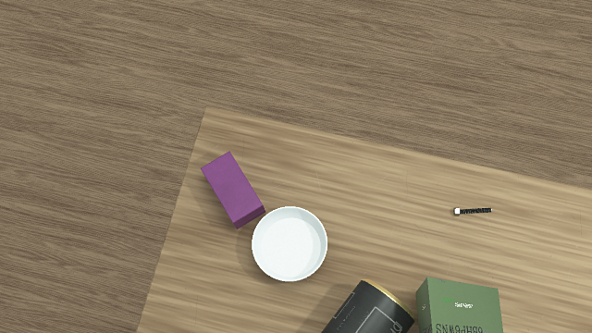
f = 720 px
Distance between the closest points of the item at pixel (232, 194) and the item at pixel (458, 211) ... 22.7 centimeters
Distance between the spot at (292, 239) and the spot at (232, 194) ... 9.0 centimeters
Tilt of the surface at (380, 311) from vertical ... 88°
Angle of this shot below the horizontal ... 72°
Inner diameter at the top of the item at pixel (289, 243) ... 8.6 centimeters
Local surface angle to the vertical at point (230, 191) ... 90°
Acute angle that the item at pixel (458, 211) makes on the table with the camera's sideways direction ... 2°
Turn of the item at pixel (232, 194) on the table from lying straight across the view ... 59°
